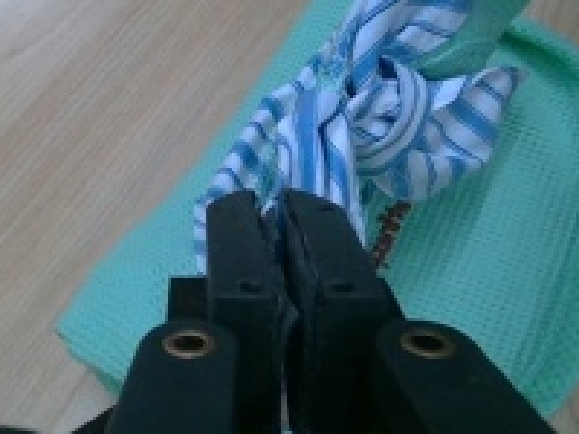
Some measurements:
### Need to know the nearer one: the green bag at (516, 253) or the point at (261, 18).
green bag at (516, 253)

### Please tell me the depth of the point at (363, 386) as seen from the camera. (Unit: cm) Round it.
8

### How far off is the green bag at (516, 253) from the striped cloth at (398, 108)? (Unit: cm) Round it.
8

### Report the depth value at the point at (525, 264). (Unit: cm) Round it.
20

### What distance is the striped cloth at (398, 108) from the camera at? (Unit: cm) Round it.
14

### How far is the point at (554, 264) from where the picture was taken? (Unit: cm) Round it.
20

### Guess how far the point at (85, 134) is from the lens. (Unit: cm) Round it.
22

